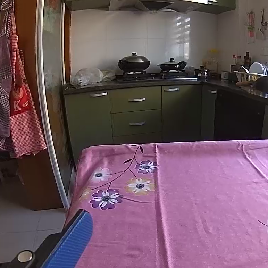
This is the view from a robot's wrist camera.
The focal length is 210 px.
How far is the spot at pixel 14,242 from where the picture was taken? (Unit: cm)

Around 117.8 cm.

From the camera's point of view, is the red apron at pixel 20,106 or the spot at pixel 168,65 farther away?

The spot at pixel 168,65.

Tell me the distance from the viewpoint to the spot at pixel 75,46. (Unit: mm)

Around 2110 mm.

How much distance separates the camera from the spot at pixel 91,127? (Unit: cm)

Around 189.5 cm.

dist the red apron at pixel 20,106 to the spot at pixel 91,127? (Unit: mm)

Around 810 mm.

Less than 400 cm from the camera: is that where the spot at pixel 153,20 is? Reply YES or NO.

YES.

